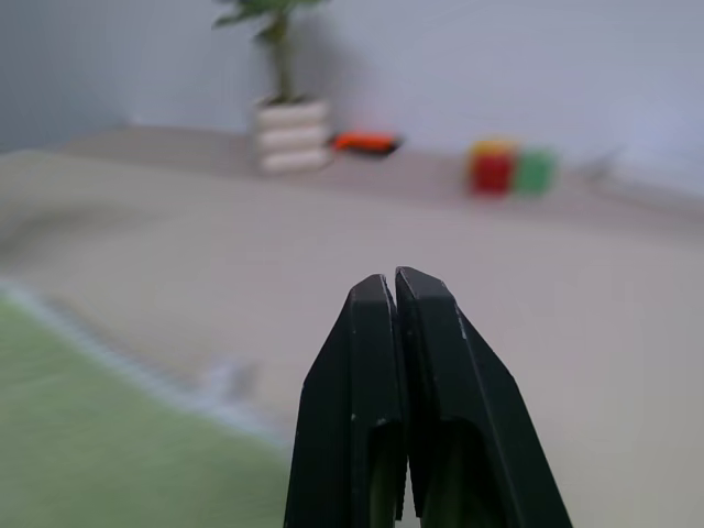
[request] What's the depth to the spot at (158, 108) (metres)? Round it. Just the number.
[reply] 0.77
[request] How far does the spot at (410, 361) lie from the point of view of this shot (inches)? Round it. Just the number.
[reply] 3
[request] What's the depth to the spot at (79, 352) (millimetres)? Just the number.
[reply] 238
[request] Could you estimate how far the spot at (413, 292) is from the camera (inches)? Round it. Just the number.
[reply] 3
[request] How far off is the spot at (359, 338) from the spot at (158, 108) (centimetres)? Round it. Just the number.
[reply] 83
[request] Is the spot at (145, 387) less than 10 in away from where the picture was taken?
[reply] Yes.
